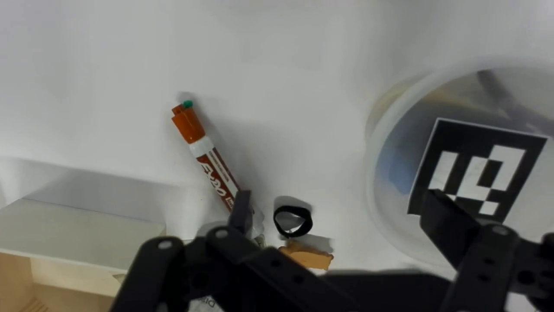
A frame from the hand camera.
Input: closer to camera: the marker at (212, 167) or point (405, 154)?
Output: Point (405, 154) is closest.
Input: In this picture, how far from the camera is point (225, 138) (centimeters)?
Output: The camera is 25.6 centimeters from point (225, 138).
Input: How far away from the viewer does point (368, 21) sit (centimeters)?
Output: About 21.8 centimeters from the camera.
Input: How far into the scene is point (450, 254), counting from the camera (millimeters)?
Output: Roughly 134 millimeters from the viewpoint.
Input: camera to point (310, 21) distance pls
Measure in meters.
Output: 0.220 meters from the camera.
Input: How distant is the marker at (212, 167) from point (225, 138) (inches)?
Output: ~1.0 inches
